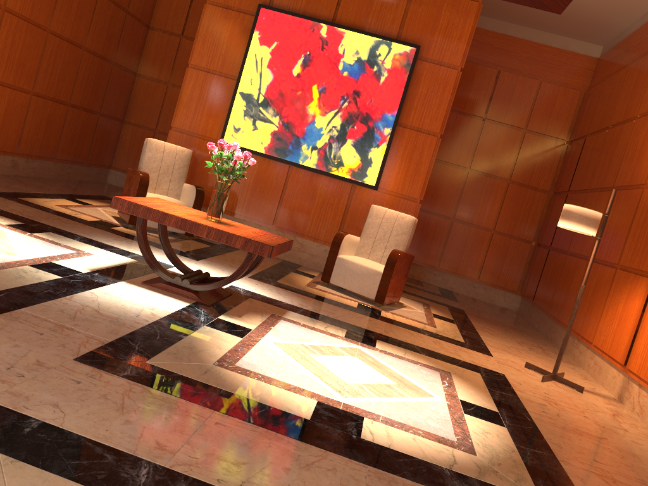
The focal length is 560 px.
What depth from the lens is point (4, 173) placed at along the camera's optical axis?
23.0 feet

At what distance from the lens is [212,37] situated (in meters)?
6.86

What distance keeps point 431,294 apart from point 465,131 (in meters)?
2.65

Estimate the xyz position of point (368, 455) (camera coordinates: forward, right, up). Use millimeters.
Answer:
(2312, 184, -970)

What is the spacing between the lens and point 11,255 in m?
3.64

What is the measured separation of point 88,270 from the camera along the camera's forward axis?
381cm

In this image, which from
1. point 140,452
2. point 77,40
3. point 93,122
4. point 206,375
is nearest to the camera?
point 140,452

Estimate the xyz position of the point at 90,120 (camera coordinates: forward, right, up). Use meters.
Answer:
(8.40, -3.50, 1.50)

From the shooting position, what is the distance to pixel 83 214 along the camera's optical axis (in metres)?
5.85

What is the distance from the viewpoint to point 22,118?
6971 mm

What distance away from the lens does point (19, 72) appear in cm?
669

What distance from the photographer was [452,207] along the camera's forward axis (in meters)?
8.67

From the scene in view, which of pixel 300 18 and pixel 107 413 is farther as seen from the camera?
pixel 300 18

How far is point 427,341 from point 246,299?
5.20ft

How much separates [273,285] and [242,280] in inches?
13.6

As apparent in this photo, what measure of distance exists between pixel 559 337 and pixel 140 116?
23.4 feet

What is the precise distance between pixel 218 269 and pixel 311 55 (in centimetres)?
295

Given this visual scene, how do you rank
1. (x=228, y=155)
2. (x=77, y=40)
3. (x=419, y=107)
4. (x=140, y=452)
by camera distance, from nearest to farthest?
1. (x=140, y=452)
2. (x=228, y=155)
3. (x=419, y=107)
4. (x=77, y=40)

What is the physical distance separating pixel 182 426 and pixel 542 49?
8.15 meters

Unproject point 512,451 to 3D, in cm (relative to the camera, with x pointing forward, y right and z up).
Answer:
(283, 95, -117)

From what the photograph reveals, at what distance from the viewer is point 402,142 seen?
6.58 m

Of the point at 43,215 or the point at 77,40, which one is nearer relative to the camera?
the point at 43,215

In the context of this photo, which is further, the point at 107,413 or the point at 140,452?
the point at 107,413
